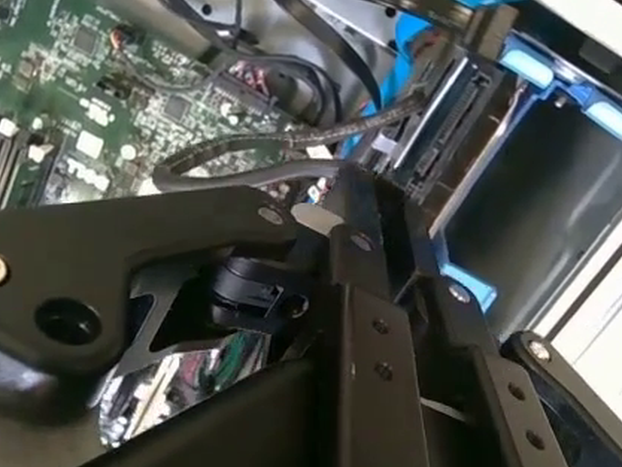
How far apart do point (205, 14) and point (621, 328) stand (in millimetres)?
316

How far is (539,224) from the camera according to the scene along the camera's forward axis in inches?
9.61

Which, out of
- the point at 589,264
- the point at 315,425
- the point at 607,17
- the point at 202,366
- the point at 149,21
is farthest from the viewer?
the point at 149,21

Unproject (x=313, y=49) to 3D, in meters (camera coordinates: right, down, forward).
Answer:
(0.002, -0.100, 0.324)

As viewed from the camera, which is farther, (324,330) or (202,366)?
(202,366)

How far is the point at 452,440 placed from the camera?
3.43 inches

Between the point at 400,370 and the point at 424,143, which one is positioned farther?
the point at 424,143

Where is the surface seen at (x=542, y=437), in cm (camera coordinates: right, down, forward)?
(3.4, 3.0, 8.4)

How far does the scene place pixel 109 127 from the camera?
0.349 metres

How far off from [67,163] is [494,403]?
0.330 m

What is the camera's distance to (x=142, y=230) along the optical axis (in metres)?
0.093

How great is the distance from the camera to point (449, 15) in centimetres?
14.7

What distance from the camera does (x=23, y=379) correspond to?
0.218ft

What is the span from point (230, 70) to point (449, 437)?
0.272 meters

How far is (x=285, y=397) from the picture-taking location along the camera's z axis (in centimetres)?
8.2

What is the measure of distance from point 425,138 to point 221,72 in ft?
0.524

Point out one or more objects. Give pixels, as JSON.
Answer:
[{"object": "black wire", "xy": [227, 181]}]

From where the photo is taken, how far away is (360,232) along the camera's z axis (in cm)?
12.8
